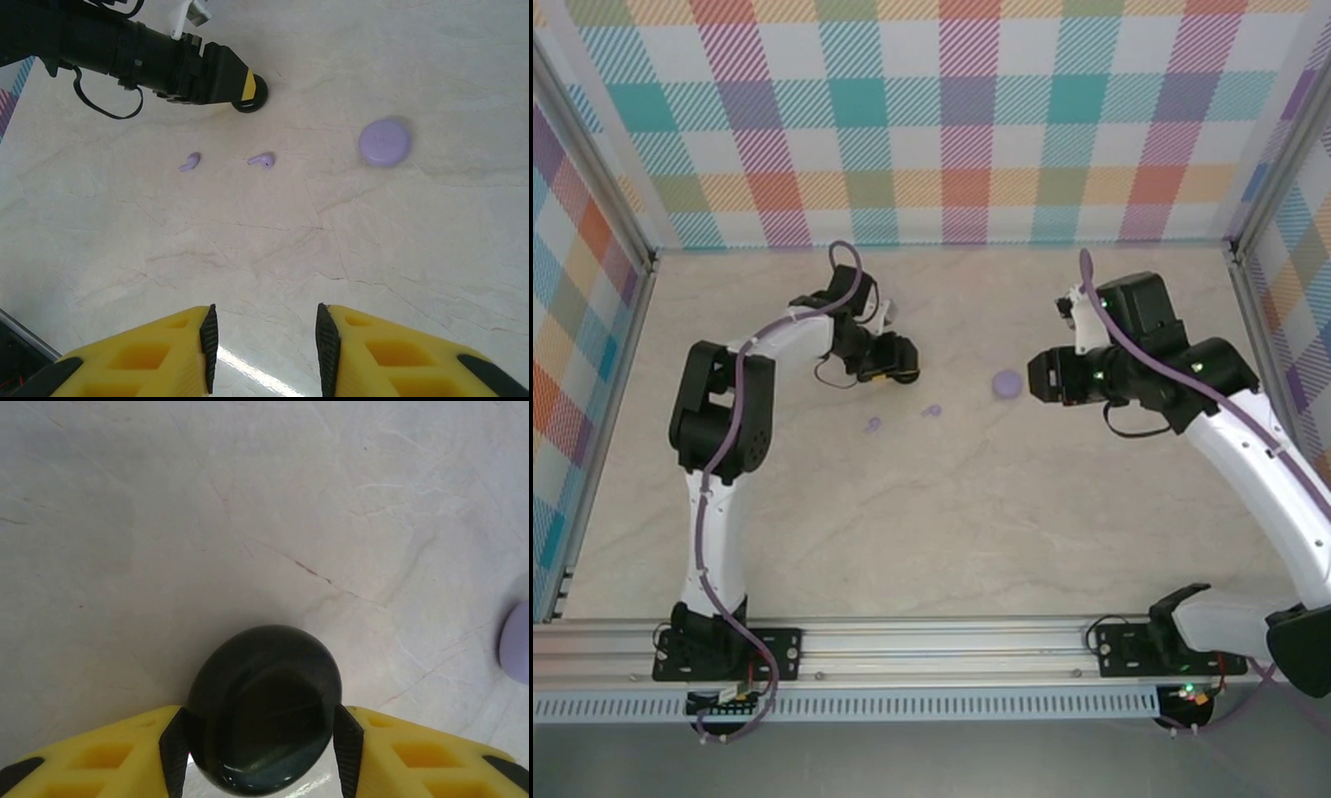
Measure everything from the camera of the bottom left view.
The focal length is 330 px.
Estimate the camera's range to the black round charging case at (260, 707). Answer in a sentence.
=> The range from the camera to the black round charging case at (260, 707) is 8 centimetres.
Less than 16 centimetres between the lens and point (192, 569)? Reply YES or NO.
=> YES.
What depth would a depth sensor at the camera report for point (526, 553)? Answer in a sentence.
=> The z-distance from the camera to point (526, 553) is 18 centimetres.
